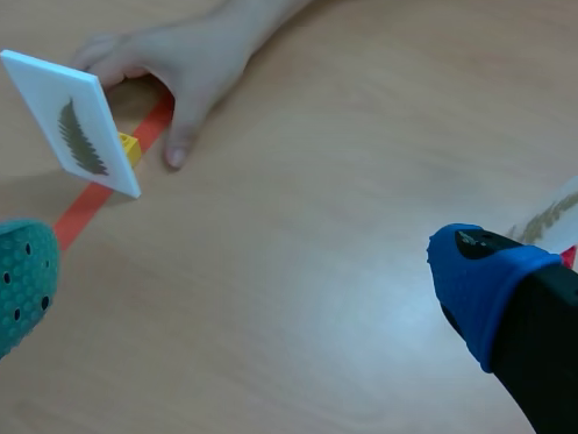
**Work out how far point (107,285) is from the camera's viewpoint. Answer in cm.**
31.3 cm.

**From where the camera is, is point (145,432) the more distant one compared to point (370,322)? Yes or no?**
No.

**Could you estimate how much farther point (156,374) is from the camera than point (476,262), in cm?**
19.2 cm.

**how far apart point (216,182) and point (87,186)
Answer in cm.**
10.0 cm.

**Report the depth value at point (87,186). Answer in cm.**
35.2 cm.

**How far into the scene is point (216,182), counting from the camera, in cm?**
36.2 cm.

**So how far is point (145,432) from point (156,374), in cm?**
3.5 cm.

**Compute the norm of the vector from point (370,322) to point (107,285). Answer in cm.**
18.4 cm.

